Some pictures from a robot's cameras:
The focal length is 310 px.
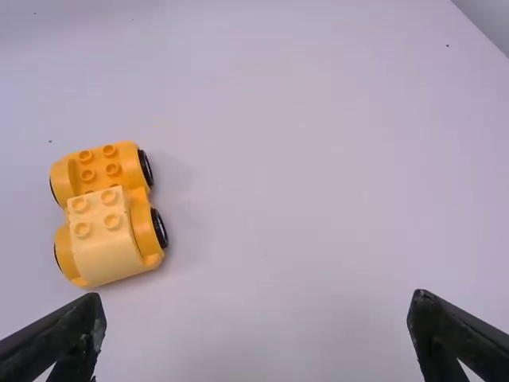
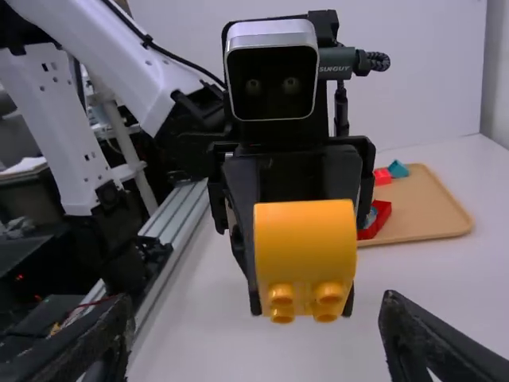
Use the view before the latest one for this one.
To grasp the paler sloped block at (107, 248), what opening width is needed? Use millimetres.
It measures about 53 mm.
